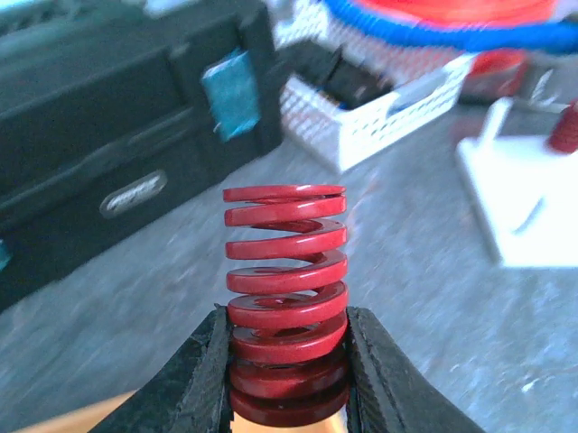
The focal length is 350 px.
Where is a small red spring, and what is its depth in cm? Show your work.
Location: (287, 372)
Edges: (227, 308), (346, 304)
Apparent span = sqrt((346 - 227)^2 + (308 - 304)^2) = 119 px
Physical span: about 2.9 cm
Distance = focal length * physical span / apparent span = 350 * 2.9 / 119 = 8.5 cm
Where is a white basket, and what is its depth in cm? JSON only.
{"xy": [428, 76], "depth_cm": 37.2}
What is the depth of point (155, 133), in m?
0.308
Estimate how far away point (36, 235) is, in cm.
29.8
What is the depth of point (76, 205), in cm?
30.5
